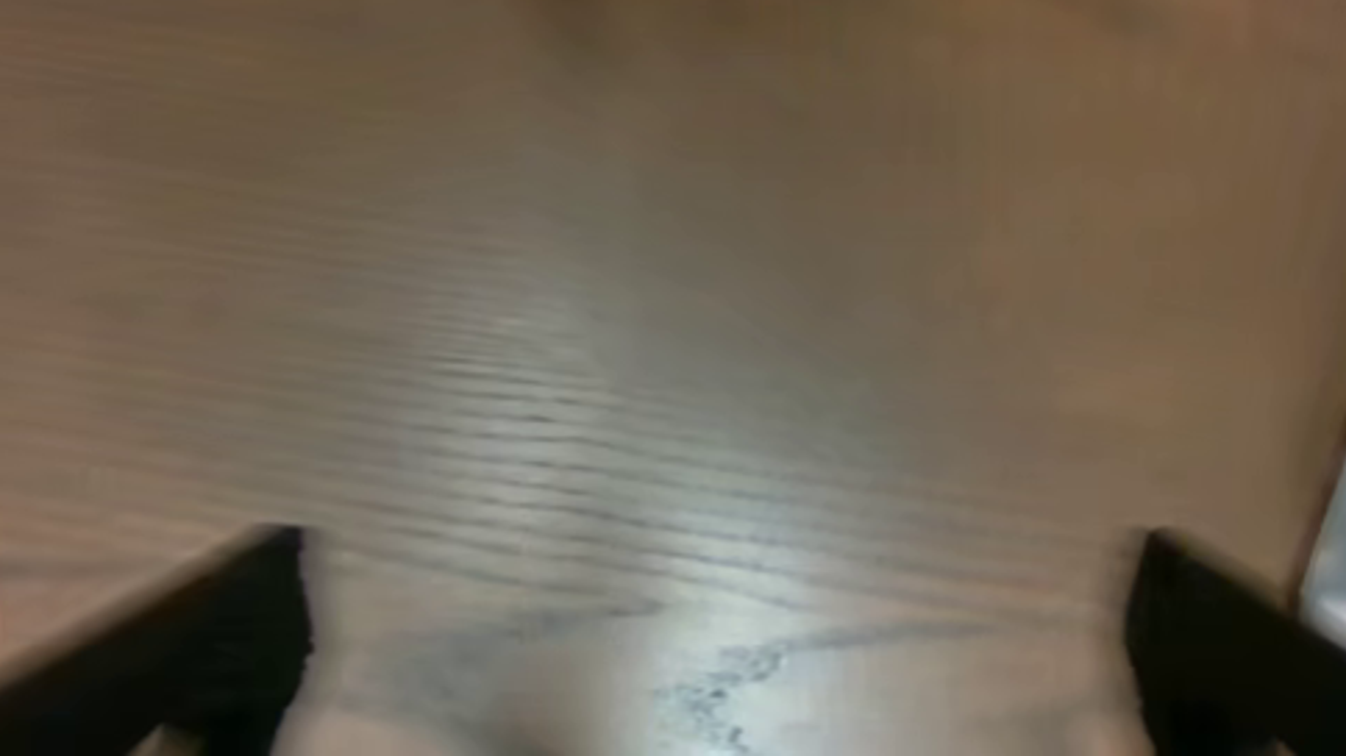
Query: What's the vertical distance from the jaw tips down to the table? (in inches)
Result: 6.3
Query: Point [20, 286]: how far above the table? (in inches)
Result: 0.0
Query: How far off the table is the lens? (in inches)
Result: 9.8
